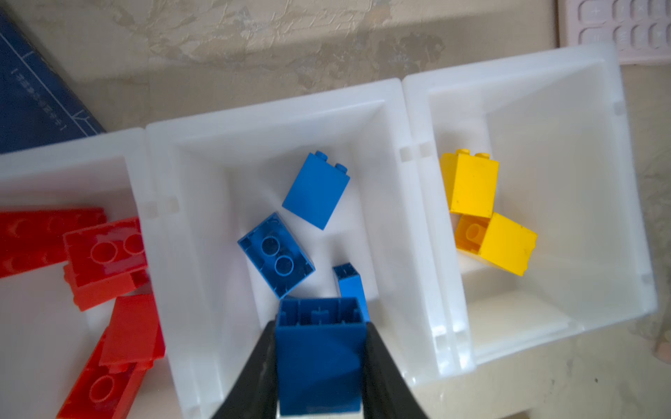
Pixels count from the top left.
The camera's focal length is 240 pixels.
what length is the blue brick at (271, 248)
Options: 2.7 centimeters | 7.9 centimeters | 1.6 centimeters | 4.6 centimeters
4.6 centimeters
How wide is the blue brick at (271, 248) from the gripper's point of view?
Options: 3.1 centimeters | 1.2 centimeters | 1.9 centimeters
3.1 centimeters
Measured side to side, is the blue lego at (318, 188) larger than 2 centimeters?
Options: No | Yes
Yes
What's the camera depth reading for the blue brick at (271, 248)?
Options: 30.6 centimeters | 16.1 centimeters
16.1 centimeters
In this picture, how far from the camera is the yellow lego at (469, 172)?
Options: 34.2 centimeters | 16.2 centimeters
16.2 centimeters
